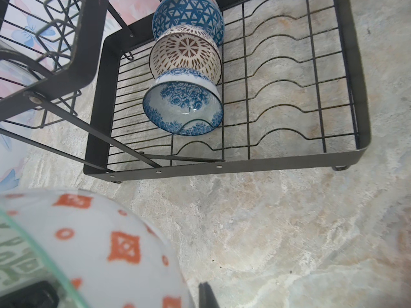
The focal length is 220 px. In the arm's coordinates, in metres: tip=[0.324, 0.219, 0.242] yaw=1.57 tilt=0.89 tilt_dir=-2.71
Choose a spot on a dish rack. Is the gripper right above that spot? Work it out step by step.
Dish rack: pixel (360, 95)
Spot straight below the gripper: (262, 264)
Error right in the image ≈ 0.128 m
Error up in the image ≈ 0.160 m
Image right, in the arm's axes = (cos(yaw), sin(yaw)) = (cos(1.57), sin(1.57)) = (0.001, 1.000)
Image up, in the arm's axes = (-sin(yaw), cos(yaw)) = (-1.000, 0.001)
Move = error right × image right + error up × image up = 0.128 × (0.001, 1.000) + 0.160 × (-1.000, 0.001) = (-0.160, 0.128) m
New position = tip + move = (0.324, 0.219) + (-0.160, 0.128) = (0.164, 0.347) m
Length of the move = √((-0.160)² + 0.128²) = 0.205 m
Lined up (within 0.02 m)? 0.205 ≥ 0.02, so no
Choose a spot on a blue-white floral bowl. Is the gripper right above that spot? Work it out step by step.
Blue-white floral bowl: pixel (184, 105)
Spot straight below the gripper: (262, 264)
Error right in the image ≈ -0.093 m
Error up in the image ≈ 0.233 m
Image right, in the arm's axes = (cos(yaw), sin(yaw)) = (cos(1.57), sin(1.57)) = (0.001, 1.000)
Image up, in the arm's axes = (-sin(yaw), cos(yaw)) = (-1.000, 0.001)
Move = error right × image right + error up × image up = -0.093 × (0.001, 1.000) + 0.233 × (-1.000, 0.001) = (-0.233, -0.093) m
New position = tip + move = (0.324, 0.219) + (-0.233, -0.093) = (0.091, 0.126) m
Length of the move = √((-0.233)² + (-0.093)²) = 0.251 m
Lined up (within 0.02 m)? 0.251 ≥ 0.02, so no
